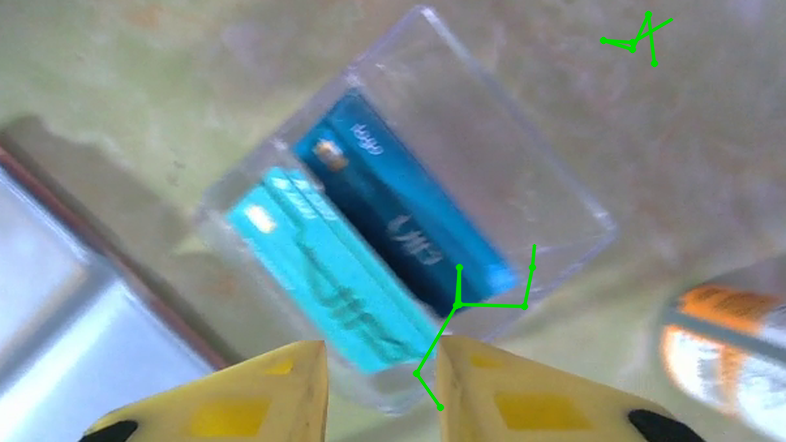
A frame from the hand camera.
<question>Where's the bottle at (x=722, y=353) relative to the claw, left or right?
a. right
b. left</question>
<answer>a</answer>
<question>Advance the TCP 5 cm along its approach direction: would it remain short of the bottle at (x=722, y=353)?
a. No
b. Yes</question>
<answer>b</answer>
